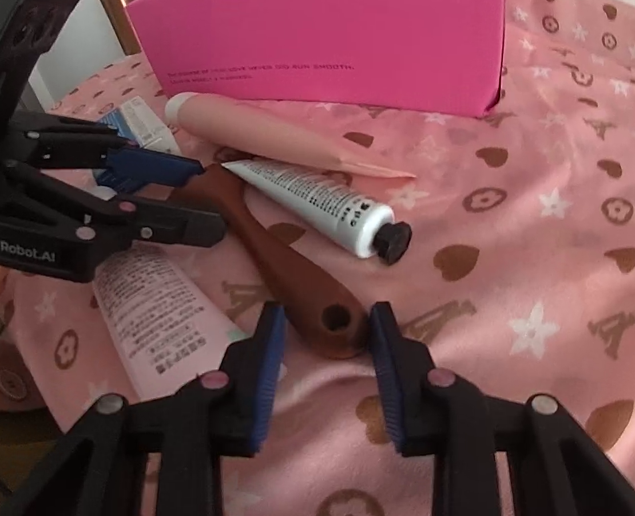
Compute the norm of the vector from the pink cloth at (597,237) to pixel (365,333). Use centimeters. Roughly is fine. 12 centimeters.
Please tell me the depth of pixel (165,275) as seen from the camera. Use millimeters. 137 millimeters.
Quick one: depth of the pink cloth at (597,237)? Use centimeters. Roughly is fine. 12 centimeters.
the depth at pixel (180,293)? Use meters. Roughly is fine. 0.13 meters.
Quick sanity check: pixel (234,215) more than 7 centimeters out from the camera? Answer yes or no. Yes.
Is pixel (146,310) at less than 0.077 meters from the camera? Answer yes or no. No.
